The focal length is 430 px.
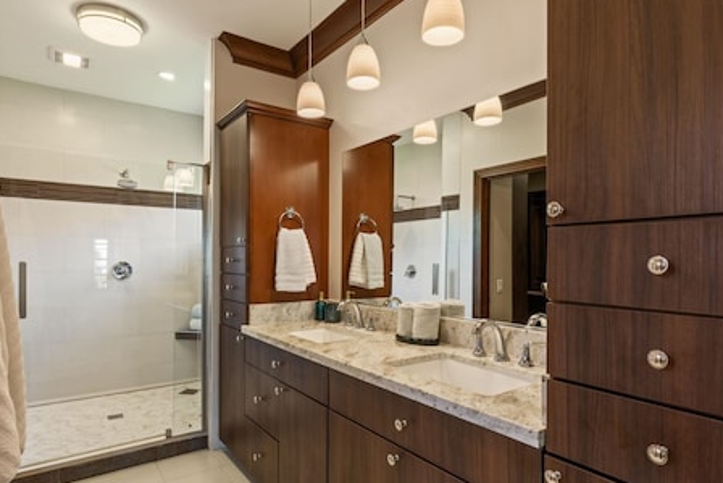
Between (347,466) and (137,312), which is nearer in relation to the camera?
(347,466)

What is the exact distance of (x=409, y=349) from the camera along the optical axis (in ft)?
5.90

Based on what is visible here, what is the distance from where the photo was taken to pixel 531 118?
163cm

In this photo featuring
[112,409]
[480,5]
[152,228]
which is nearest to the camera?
[480,5]

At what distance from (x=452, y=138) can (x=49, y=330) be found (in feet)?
11.9

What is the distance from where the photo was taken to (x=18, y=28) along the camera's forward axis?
9.07 feet

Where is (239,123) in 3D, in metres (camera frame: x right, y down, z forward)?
(-0.73, -0.70, 2.60)

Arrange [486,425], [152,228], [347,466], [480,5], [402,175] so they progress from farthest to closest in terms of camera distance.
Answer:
[152,228] > [402,175] > [480,5] > [347,466] > [486,425]

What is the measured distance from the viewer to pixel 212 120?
2.89 meters

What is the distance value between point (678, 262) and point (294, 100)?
277 centimetres

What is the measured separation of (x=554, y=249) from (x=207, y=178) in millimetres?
2589

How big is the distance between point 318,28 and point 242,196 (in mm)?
1132

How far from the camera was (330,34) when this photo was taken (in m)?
2.65

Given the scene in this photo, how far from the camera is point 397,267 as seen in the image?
7.38 ft

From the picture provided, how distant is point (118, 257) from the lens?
3.89m

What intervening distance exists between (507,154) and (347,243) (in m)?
1.14

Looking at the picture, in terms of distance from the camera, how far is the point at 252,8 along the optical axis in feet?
8.29

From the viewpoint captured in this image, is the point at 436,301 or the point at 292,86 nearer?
the point at 436,301

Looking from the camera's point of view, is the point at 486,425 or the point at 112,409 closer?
the point at 486,425

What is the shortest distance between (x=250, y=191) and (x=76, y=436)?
2106 mm

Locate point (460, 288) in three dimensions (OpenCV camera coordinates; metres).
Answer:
(0.43, 0.21, 1.89)

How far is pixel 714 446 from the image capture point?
27.5 inches

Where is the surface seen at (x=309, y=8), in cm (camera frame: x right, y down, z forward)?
(-30, -133, 253)
